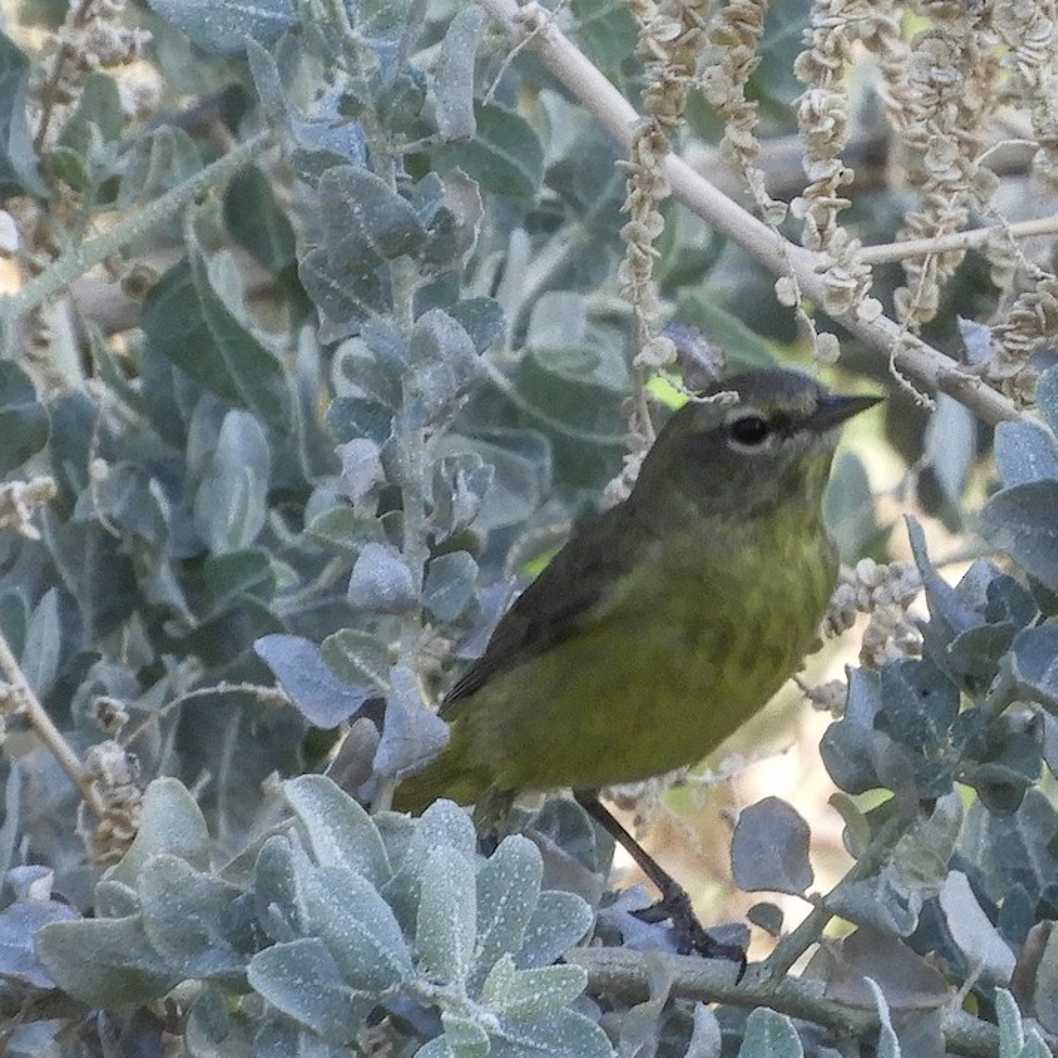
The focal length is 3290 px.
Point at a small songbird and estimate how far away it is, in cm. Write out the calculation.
Location: (656, 615)
Edges: (473, 803), (826, 391)
Size in the image = sqrt((826 - 473)**2 + (803 - 391)**2) = 543 px
True size ~ 7.6 cm
Depth = focal length * true size / size in the image = 3290 * 7.6 / 543 = 46.0 cm
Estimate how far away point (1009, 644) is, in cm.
31.4
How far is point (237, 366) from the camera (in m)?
0.39
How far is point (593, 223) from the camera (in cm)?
43.1
